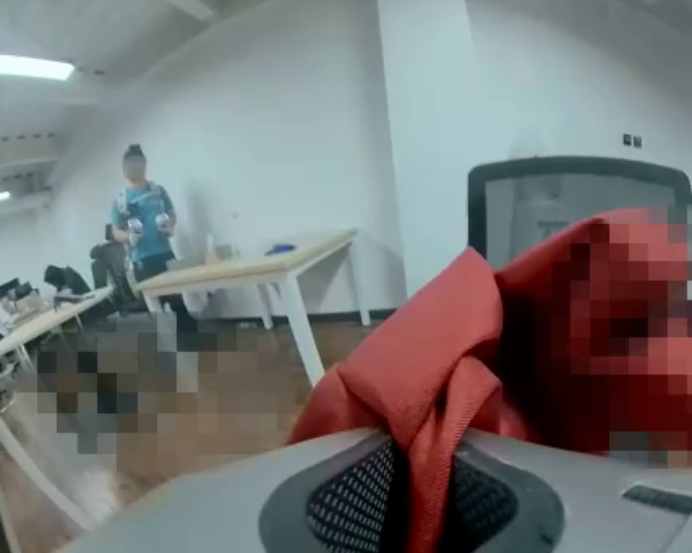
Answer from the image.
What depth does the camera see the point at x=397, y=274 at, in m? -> Approx. 1.782 m
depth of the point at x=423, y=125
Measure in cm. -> Approx. 122.9 cm
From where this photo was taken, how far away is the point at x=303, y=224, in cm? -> Approx. 187.3 cm
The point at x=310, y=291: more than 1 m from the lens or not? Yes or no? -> Yes
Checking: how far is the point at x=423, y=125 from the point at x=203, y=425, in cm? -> Approx. 205.2 cm
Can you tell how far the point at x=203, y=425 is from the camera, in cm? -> Approx. 117.3 cm
